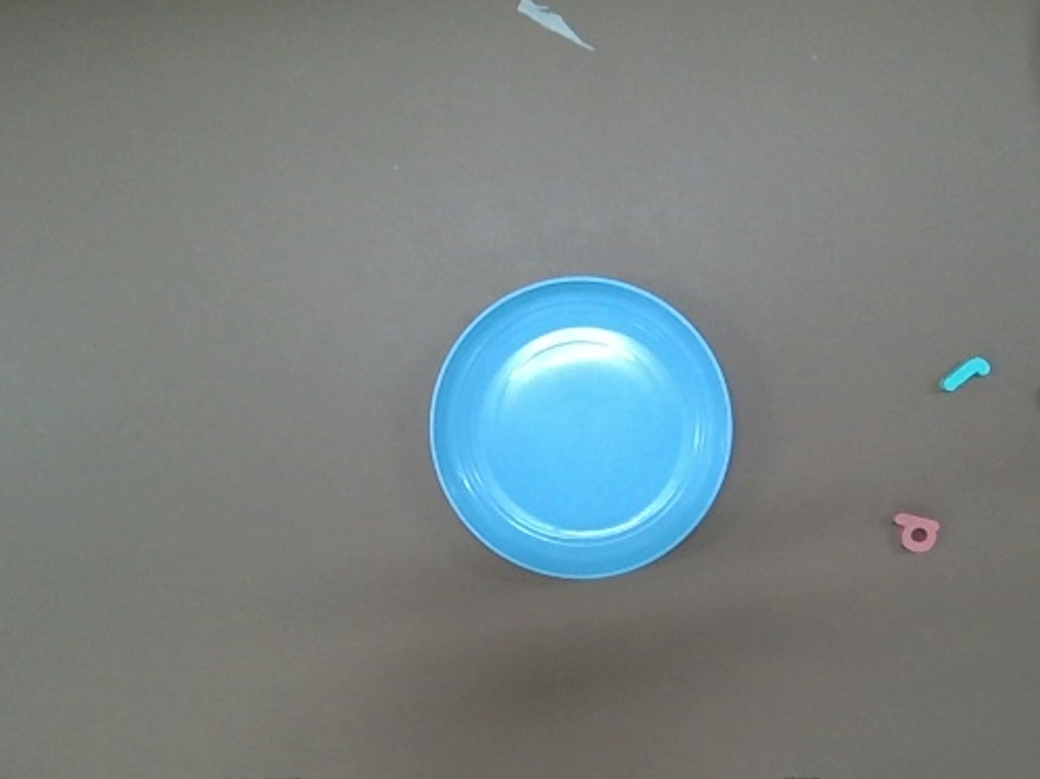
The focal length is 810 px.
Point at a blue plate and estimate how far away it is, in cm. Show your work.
Position in the image: (579, 425)
Opposite edges: (431, 428), (731, 428)
Apparent span = 731 − 431 = 300 px
Real span ≈ 19.7 cm
Distance from the camera = focal length × real span / apparent span = 810 × 19.7 / 300 = 53.2 cm
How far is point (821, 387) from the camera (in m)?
0.552
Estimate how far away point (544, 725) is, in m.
0.582
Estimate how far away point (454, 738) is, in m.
0.582
